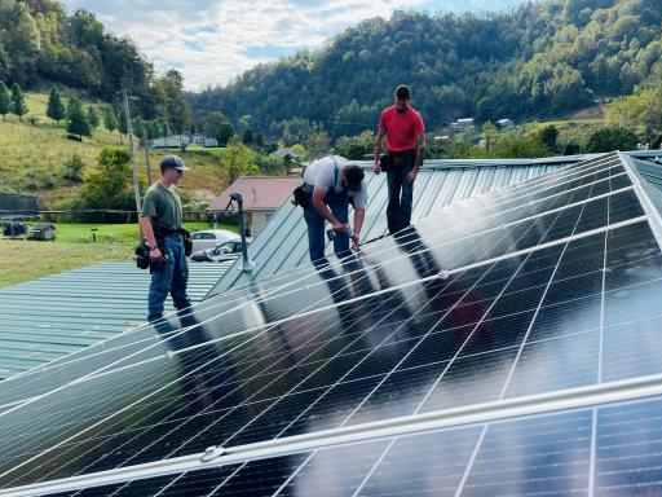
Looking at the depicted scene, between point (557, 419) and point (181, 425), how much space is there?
2.42 meters

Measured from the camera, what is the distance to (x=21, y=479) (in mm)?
3680

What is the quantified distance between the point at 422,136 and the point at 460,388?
7.70 m

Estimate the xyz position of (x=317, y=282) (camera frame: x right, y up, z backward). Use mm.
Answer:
(-176, -444, -7377)

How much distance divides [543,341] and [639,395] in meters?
0.81

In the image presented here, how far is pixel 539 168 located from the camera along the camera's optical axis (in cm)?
1581

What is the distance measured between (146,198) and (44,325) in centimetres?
478

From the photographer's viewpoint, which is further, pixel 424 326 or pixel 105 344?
pixel 105 344

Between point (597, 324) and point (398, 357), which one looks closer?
point (597, 324)

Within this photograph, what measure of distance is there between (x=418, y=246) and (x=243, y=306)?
2511 mm

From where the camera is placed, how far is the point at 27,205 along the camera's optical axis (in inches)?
2629

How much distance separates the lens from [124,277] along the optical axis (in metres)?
14.8

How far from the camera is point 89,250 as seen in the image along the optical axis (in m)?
35.8

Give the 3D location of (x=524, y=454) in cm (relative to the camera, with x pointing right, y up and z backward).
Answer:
(67, -72, -199)

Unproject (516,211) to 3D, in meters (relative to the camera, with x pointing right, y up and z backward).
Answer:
(2.61, 0.52, -8.05)

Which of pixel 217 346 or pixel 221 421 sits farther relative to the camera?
pixel 217 346

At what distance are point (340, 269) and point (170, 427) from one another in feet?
14.6

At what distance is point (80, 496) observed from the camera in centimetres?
298

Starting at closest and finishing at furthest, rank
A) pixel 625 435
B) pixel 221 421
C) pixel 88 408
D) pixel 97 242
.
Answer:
pixel 625 435 → pixel 221 421 → pixel 88 408 → pixel 97 242

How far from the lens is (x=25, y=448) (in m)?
4.34

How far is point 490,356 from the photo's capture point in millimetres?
2982

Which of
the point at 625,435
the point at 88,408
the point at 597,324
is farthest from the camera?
the point at 88,408

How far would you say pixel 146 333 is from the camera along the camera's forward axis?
25.4 ft
